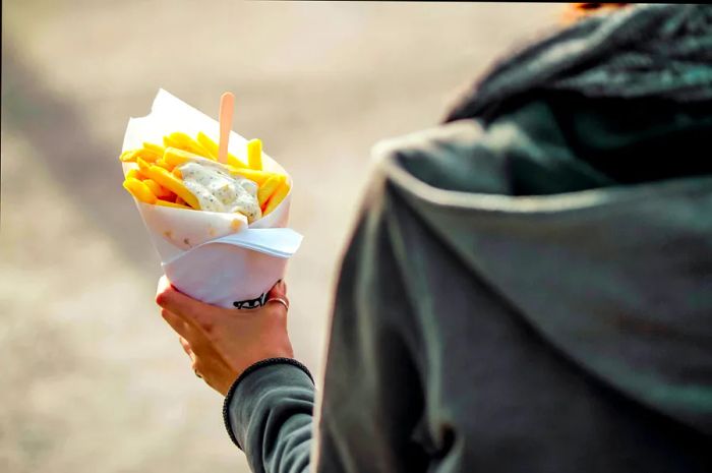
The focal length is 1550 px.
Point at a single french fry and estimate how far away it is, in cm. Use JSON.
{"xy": [173, 185], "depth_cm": 116.5}
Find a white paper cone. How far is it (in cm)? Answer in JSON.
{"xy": [212, 236], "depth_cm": 114.9}
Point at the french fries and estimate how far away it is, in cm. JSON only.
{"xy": [182, 151], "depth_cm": 119.6}
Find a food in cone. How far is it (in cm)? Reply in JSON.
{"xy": [209, 204], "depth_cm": 115.5}
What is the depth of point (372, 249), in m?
0.778
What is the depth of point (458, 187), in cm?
76.8
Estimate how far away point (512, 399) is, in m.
0.780
